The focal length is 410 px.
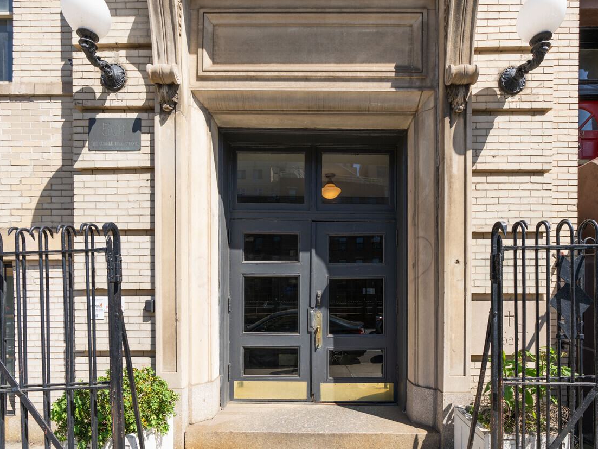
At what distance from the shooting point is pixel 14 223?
184 inches

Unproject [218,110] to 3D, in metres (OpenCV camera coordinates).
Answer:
(-0.87, -1.23, 4.43)

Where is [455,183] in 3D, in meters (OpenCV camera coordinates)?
(1.55, -0.41, 3.95)

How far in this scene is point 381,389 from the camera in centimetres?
474

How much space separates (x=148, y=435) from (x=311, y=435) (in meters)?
1.52

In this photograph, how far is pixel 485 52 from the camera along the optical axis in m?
4.06

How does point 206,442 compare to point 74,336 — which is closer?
point 74,336

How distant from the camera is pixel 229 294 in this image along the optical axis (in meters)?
4.78

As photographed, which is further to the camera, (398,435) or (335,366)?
(335,366)

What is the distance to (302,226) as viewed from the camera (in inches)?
190

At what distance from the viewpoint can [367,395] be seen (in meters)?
4.75

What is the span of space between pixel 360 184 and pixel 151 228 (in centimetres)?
242

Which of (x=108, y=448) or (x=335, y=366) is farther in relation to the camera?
(x=335, y=366)

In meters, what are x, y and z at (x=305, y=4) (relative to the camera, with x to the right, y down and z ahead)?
(0.07, -2.27, 4.18)

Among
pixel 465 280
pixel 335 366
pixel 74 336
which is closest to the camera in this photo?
pixel 74 336

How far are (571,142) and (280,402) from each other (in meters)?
4.41

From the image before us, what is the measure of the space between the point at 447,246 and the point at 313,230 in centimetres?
157

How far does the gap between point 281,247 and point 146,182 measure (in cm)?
164

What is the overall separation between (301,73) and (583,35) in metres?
5.68

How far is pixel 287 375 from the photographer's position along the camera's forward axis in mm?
4781

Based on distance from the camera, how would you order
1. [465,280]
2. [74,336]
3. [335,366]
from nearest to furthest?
[74,336]
[465,280]
[335,366]

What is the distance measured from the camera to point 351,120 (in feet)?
14.7

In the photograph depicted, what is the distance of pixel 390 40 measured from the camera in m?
4.17
